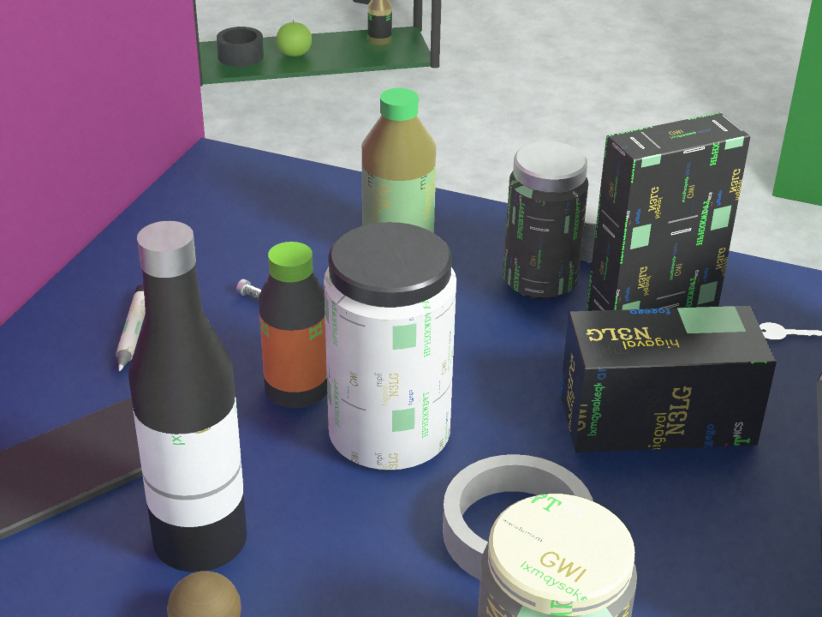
### The bottle at (399, 164) is how far from the jar at (545, 219) in m? A rough figure will do. Number only.
0.12

### Tell me how far into the scene the jar at (545, 219) sits, measured from the camera. (Unit: m) A rough figure will do. Number only.
1.01

### Between the point at (3, 461) and the bottle at (399, 164), which is nearer the lens?
point at (3, 461)

